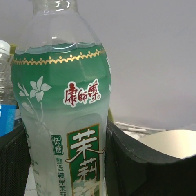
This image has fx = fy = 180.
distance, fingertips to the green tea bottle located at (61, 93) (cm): 6.6
